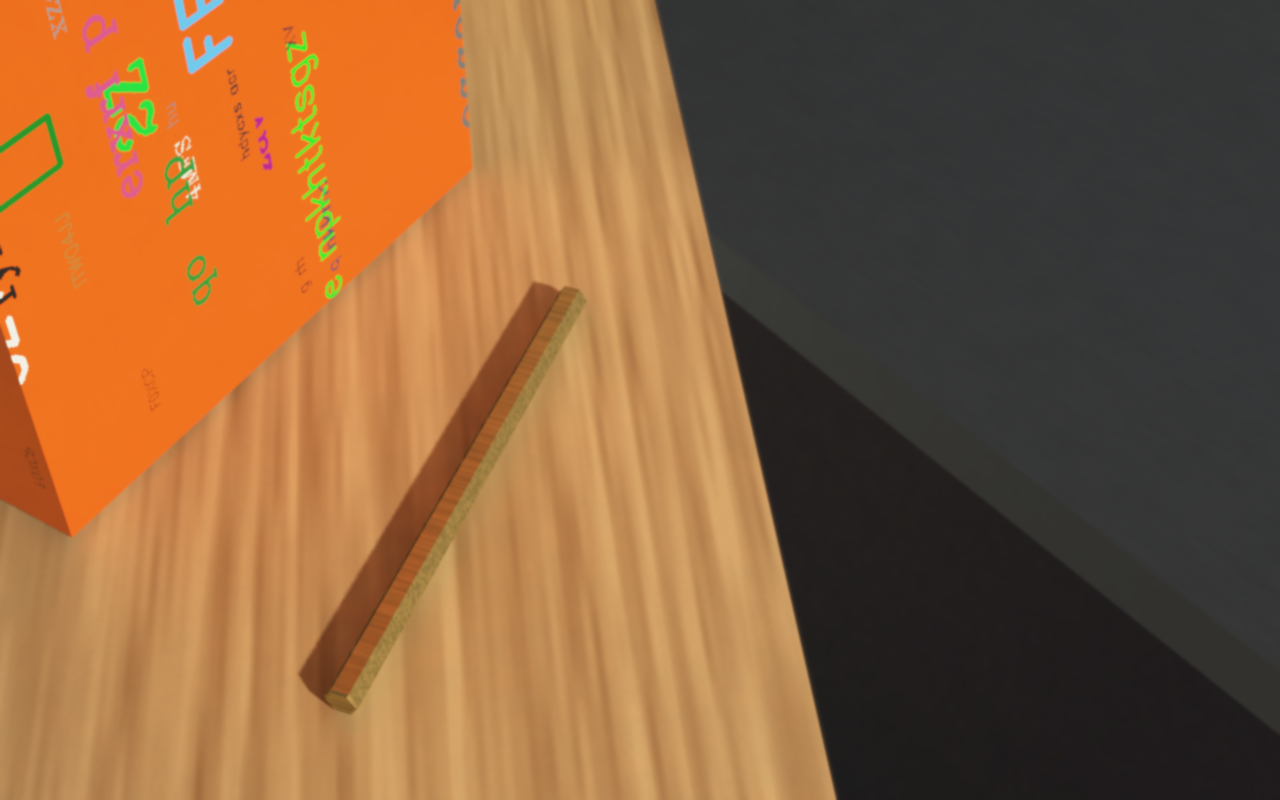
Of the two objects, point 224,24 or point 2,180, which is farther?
point 224,24

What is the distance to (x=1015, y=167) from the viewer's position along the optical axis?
6.805ft

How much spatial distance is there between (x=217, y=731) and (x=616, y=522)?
61 mm

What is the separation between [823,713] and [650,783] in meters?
0.587

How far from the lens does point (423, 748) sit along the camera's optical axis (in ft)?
0.749

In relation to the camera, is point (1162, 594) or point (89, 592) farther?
point (1162, 594)

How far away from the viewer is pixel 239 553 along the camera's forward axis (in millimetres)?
250

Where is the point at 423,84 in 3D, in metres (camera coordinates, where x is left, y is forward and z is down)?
(0.034, 0.285, -0.050)

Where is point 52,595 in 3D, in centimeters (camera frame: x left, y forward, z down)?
(8.0, 24.5, 2.6)

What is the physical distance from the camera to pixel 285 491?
25.8 cm

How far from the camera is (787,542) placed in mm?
754

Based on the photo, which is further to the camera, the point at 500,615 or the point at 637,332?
the point at 637,332

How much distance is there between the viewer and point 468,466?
0.840 ft

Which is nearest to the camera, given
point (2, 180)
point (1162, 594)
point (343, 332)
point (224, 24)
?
point (2, 180)

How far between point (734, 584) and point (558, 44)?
131mm

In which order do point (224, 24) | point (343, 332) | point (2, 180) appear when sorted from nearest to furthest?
1. point (2, 180)
2. point (224, 24)
3. point (343, 332)

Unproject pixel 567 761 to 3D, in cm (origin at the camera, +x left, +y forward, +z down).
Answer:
(0.9, 22.7, 4.5)

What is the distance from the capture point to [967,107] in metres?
2.154

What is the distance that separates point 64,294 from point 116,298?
0.033ft

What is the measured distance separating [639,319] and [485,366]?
26mm

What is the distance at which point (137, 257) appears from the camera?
0.788 ft

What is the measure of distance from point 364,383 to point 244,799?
73 mm

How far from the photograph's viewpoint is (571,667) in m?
0.237
